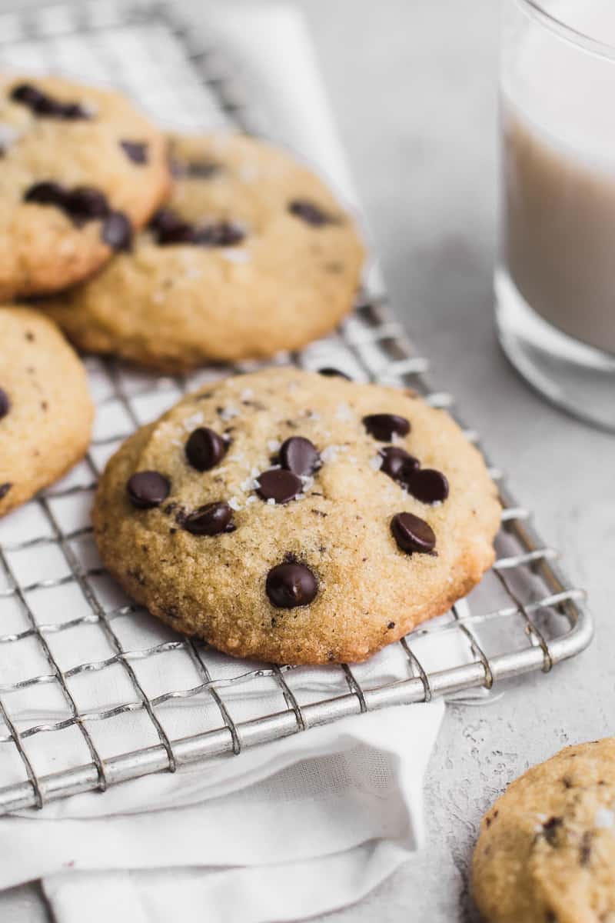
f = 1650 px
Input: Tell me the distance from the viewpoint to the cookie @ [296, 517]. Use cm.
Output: 30.7 cm
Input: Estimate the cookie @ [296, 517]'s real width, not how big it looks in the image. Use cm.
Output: 7.6 cm
